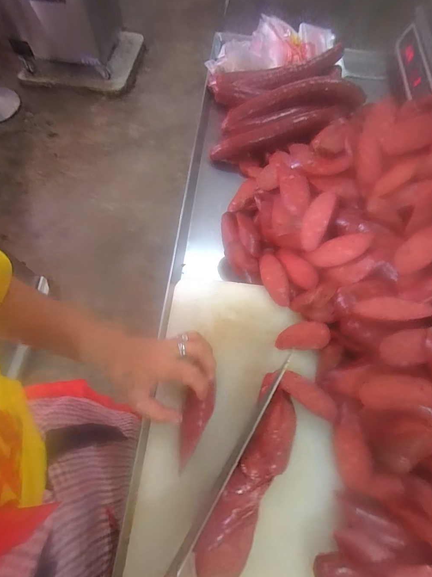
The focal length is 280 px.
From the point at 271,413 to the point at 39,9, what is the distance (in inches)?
79.51

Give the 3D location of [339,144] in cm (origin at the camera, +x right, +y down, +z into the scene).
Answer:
(18.7, -21.7, 41.3)

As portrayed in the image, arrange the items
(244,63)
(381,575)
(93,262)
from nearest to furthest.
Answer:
(381,575), (244,63), (93,262)

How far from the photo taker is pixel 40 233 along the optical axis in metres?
1.453

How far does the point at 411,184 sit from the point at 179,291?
0.341m

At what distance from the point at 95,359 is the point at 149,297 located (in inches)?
38.96

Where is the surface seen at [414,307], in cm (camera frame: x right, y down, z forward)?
(22.9, 2.2, 31.2)

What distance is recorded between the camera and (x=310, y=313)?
377 millimetres

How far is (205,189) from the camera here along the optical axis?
518 millimetres

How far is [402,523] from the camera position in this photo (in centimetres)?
28.6

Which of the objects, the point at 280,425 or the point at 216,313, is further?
the point at 216,313

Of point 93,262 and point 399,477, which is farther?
point 93,262

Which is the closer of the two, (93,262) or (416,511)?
(416,511)

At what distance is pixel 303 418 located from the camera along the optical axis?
0.337 metres

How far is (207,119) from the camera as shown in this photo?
2.014 ft

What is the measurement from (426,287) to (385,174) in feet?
0.550

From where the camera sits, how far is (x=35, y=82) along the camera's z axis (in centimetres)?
160.5

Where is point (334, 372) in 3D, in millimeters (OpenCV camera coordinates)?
(152, 108, 348)

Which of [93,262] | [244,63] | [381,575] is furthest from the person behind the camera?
[93,262]

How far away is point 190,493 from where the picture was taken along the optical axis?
1.010ft

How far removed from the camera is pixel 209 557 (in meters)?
0.264

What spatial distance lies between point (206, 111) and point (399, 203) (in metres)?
0.478

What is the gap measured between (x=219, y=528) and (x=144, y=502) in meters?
0.089
